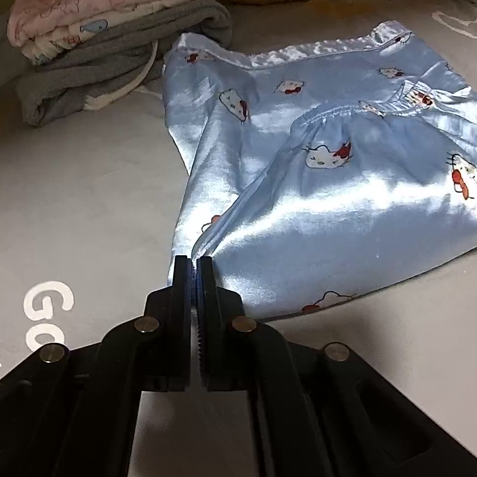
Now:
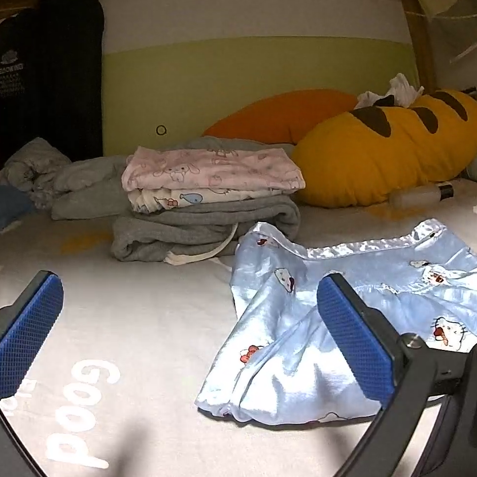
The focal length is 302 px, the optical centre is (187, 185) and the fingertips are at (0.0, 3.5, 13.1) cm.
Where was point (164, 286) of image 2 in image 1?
[87, 144]
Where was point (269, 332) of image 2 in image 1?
[232, 189]
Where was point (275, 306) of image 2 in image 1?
[231, 146]
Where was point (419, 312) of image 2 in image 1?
[423, 144]
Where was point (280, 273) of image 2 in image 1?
[227, 98]
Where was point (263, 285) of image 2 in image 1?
[209, 119]
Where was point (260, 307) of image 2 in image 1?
[213, 154]
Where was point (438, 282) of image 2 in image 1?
[426, 104]
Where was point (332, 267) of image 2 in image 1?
[285, 76]
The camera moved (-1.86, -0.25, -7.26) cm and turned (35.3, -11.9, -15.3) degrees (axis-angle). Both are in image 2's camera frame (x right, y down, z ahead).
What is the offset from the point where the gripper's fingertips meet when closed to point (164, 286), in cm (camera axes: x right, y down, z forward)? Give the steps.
Match in image 1: (87, 144)
Lens distortion: too large to triangulate
Depth: about 34.0 cm
Right of the camera: about -2.7 cm
Down from the camera: about 11.9 cm
From the fingertips = (right, down, depth) - fingertips = (-2.7, 11.9, 34.0) - (0.0, 3.5, 13.1) = (-2.7, 8.4, 20.9) cm
If I closed now, would that point be between the fingertips? no
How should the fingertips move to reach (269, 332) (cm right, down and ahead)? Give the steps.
Match in image 1: (232, 189)
Lens distortion: too large to triangulate
Depth: about 19.6 cm
Right of the camera: about 6.0 cm
Down from the camera: about 10.7 cm
From the fingertips = (right, down, depth) - fingertips = (6.0, 10.7, 19.6) - (0.0, 3.5, 13.1) = (6.0, 7.2, 6.5) cm
If I closed now, would that point be between the fingertips? no
